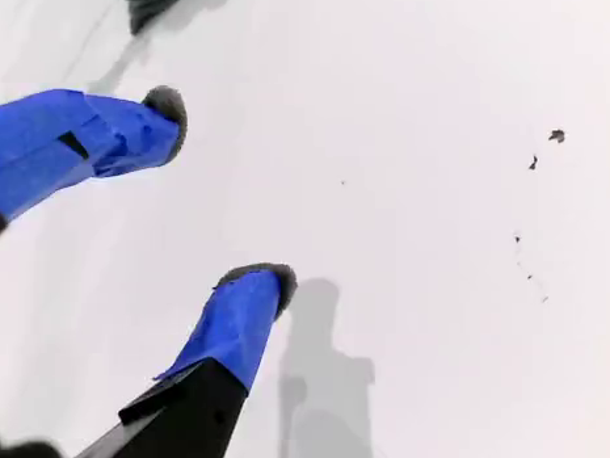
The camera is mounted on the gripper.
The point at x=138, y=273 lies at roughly 9.2 inches from the camera.
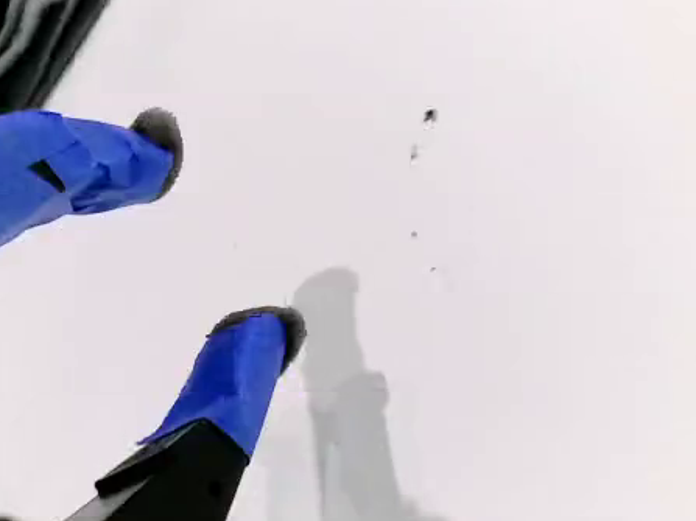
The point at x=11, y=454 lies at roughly 9.2 inches from the camera.
